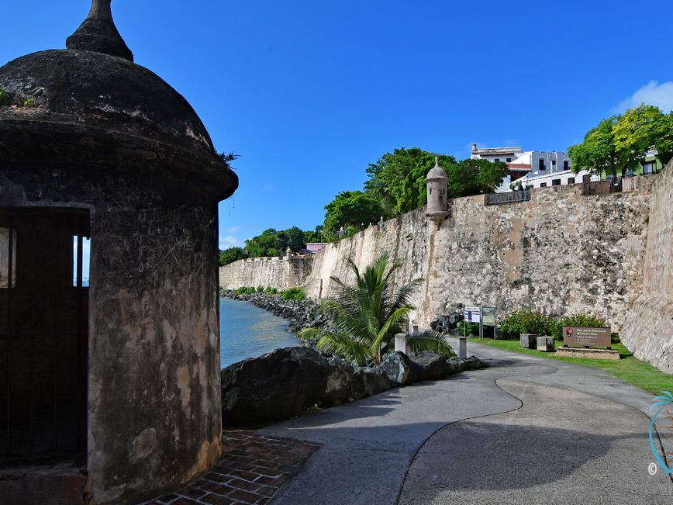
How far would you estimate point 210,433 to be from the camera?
4429 millimetres

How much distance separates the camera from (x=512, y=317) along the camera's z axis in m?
20.4

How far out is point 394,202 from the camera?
52.6 meters

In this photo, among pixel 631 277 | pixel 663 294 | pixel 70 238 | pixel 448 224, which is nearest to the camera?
pixel 70 238

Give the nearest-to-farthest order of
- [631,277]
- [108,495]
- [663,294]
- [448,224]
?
1. [108,495]
2. [663,294]
3. [631,277]
4. [448,224]

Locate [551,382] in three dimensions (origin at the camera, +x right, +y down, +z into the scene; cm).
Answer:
(423, 256, 967)

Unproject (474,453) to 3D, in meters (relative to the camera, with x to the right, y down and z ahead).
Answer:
(1.33, 1.91, 4.77)

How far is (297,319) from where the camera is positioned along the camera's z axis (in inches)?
1475

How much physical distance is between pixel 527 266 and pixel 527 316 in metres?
3.00

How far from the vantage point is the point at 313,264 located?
59.9 metres

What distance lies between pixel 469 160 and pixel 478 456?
41.1 m

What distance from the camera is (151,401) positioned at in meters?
3.95

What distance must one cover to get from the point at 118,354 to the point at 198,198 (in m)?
1.41

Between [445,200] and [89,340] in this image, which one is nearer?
[89,340]

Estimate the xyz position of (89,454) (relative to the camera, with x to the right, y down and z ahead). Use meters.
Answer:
(-1.70, 1.40, 3.72)

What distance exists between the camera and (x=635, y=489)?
3762 mm

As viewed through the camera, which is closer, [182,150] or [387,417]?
[182,150]

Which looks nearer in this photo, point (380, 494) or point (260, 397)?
point (380, 494)

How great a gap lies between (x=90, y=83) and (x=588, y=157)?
37856 mm

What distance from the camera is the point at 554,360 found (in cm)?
1417

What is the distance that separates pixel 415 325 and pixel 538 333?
5294 millimetres

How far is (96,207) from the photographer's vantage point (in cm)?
384

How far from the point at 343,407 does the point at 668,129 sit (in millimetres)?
34395
